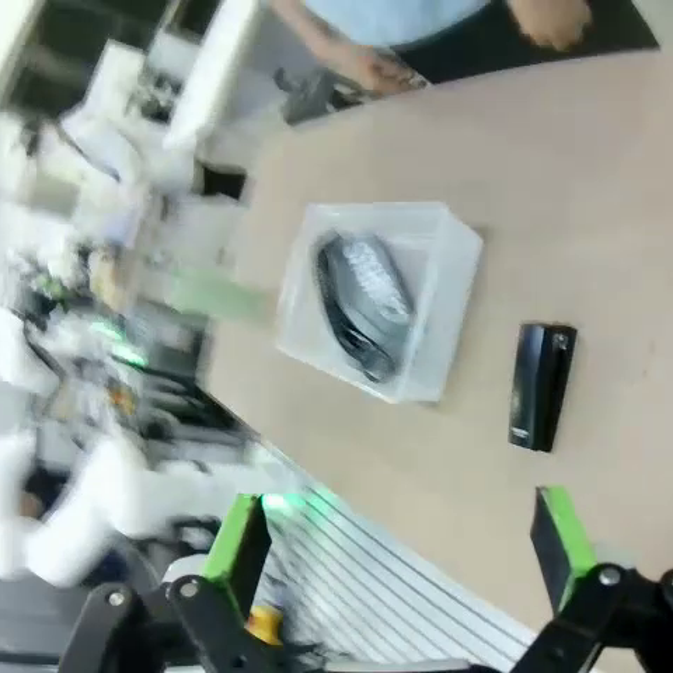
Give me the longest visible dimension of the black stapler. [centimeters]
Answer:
about 11.1 cm
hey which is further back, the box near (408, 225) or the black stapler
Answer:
the box
